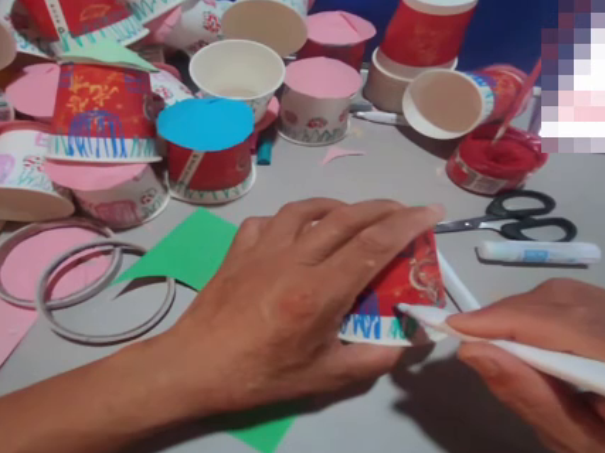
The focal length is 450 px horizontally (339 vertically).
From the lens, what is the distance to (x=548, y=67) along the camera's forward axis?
0.383 metres

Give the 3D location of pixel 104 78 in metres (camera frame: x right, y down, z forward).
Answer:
(-0.118, -0.118, 0.252)

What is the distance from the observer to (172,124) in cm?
28.5

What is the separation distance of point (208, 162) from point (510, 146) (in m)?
0.238

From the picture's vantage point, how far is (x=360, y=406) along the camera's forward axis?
27.8 centimetres

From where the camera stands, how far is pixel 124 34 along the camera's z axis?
28.6 centimetres

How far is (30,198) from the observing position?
33.7 centimetres

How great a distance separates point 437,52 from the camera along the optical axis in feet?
1.141

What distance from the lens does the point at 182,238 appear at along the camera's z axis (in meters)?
0.314

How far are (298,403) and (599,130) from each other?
352mm

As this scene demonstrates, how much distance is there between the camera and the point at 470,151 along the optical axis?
1.178 feet

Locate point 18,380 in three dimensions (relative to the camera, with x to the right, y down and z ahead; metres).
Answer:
(-0.163, 0.116, 0.260)

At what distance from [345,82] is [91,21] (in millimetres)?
188

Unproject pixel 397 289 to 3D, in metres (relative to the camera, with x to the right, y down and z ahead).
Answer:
(0.048, 0.042, 0.240)

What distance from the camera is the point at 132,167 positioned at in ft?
0.907
